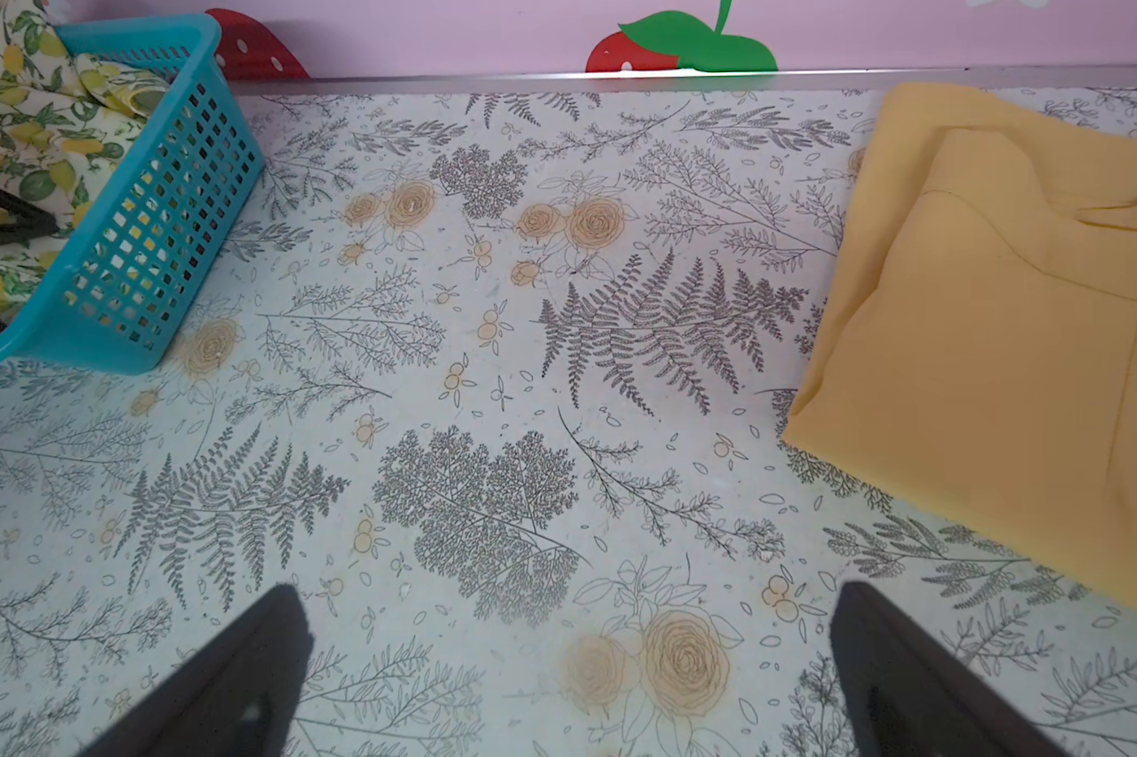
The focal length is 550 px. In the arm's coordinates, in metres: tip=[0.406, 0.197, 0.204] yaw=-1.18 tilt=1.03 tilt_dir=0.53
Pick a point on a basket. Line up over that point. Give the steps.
Basket: pixel (101, 317)
Going straight down, the gripper lands at: (657, 646)
Offset right in the image ≈ -0.329 m
Offset up in the image ≈ 0.172 m
Image right, in the arm's axes = (cos(yaw), sin(yaw)) = (cos(-1.18), sin(-1.18)) = (0.381, -0.925)
Image up, in the arm's axes = (-sin(yaw), cos(yaw)) = (0.925, 0.381)
Move = offset right × image right + offset up × image up = -0.329 × (0.381, -0.925) + 0.172 × (0.925, 0.381) = (0.034, 0.370) m
Goal = tip + move = (0.406, 0.197) + (0.034, 0.370) = (0.440, 0.567) m
Length of the move = √(0.034² + 0.370²) = 0.372 m
Lined up before moving (within 0.02 m)? 0.372 ≥ 0.02, so no
